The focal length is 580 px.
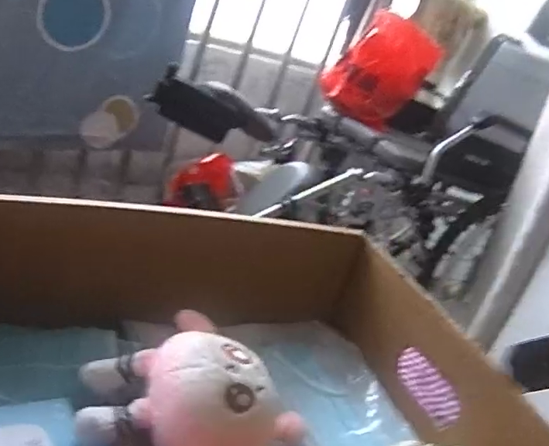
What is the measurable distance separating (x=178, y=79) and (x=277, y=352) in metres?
0.97

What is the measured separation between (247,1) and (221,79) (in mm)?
266

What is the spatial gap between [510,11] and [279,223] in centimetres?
180.9

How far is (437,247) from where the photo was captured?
1366mm

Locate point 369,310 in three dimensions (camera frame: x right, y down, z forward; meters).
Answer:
(0.081, 0.074, 0.488)

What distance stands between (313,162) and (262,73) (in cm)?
37.7

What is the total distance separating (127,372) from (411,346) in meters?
0.22

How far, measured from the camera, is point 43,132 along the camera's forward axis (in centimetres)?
162.5

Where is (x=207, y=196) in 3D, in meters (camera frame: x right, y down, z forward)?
(-0.143, -0.059, 1.253)

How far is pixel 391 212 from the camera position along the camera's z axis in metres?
1.31

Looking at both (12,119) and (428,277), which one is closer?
(428,277)

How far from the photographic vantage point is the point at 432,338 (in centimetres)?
42.2

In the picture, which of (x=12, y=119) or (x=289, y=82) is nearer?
(x=12, y=119)

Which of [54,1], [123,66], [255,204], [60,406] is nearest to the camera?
[60,406]

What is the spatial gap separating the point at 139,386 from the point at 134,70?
4.811ft

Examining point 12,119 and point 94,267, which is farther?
point 12,119

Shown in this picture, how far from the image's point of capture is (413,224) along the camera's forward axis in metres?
1.34

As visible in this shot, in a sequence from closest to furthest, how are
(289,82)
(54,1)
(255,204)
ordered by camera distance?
(255,204)
(54,1)
(289,82)

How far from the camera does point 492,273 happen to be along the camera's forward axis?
1213mm

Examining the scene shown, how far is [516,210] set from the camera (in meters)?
1.20

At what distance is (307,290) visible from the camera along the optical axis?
19.64 inches

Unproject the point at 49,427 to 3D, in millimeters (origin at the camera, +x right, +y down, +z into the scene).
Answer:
(-135, 116, 311)

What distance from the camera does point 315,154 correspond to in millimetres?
1721
